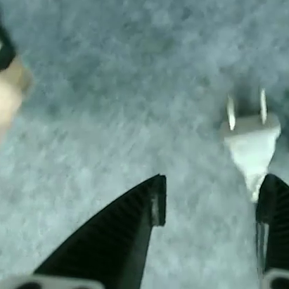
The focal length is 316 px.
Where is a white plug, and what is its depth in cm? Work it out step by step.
Pixel: (249, 138)
Edges: (229, 154), (280, 130)
Apparent size = √((280 − 229)² + (154 − 130)²) = 56 px
Real size ≈ 2.5 cm
Distance from the camera = focal length × real size ÷ apparent size = 316 × 2.5 ÷ 56 = 14.1 cm
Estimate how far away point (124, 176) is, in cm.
15.4
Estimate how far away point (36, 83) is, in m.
0.136
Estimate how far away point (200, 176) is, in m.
0.153
